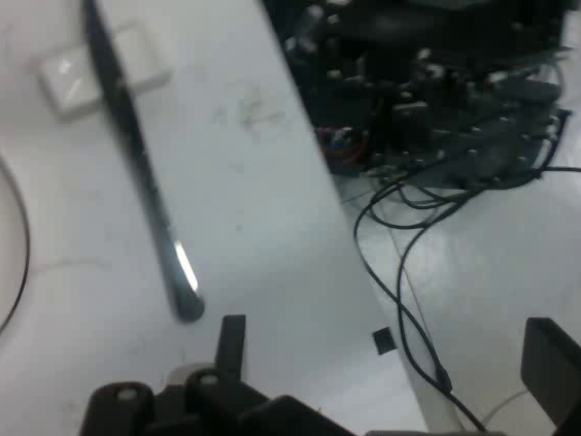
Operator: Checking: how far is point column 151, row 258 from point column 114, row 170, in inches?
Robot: Somewhere around 2.3 in.
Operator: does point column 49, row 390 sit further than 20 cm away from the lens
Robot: yes
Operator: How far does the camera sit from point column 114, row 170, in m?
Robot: It's roughly 0.379 m from the lens.
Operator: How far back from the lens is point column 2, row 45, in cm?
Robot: Point column 2, row 45 sits about 35.9 cm away.
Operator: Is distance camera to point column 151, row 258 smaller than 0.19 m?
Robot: no
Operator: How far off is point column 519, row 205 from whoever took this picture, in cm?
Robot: It's 131.0 cm away.
